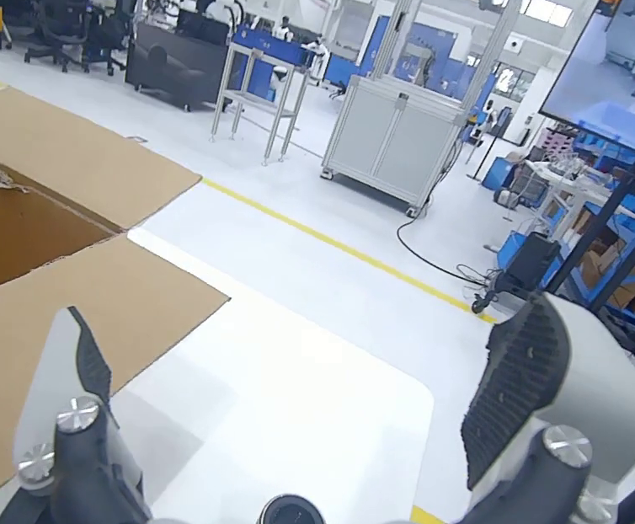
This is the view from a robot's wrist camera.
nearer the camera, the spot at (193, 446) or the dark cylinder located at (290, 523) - the dark cylinder located at (290, 523)
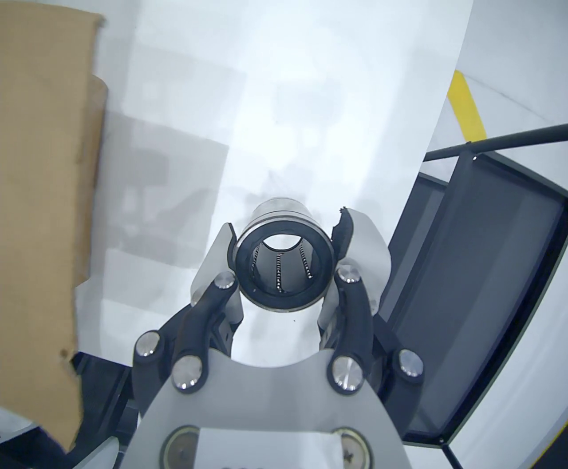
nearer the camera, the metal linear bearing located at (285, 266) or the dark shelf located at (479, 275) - the metal linear bearing
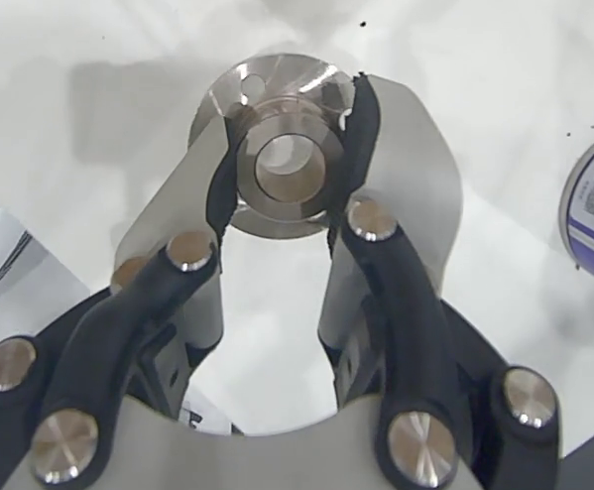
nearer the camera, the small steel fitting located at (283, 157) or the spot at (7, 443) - the spot at (7, 443)
